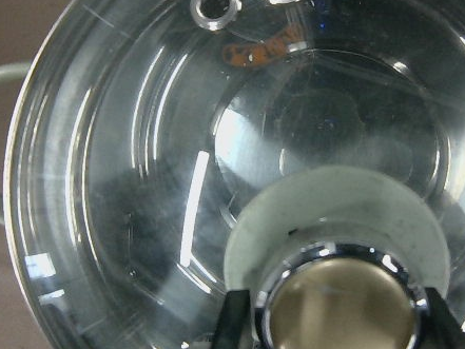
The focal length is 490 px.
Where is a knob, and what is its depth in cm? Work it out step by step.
Position in the image: (334, 309)
Edges: (255, 314), (423, 314)
Apparent size = 423 − 255 = 168 px
Actual size ≈ 4.5 cm
Distance = focal length × actual size ÷ apparent size = 490 × 4.5 ÷ 168 = 13.1 cm
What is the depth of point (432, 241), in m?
0.15
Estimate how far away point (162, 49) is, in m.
0.20
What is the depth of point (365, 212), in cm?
15.0
